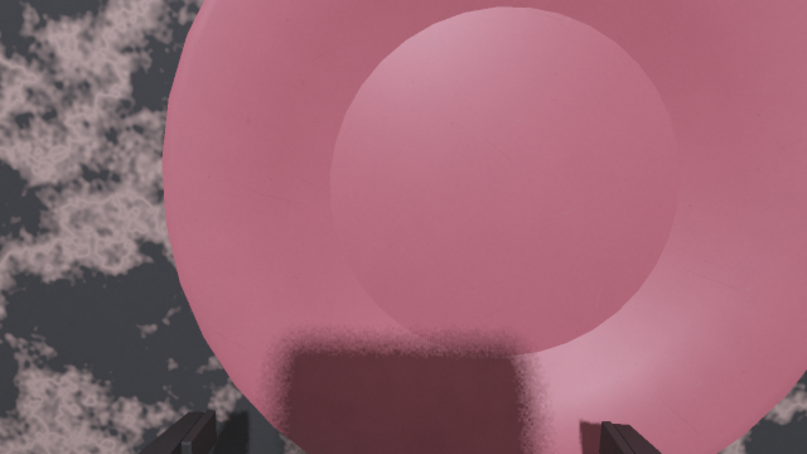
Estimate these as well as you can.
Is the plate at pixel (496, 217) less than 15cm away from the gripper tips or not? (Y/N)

Y

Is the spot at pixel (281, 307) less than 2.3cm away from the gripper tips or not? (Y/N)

N

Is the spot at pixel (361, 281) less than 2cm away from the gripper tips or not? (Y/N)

N

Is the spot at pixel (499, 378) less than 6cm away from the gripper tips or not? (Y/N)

Y

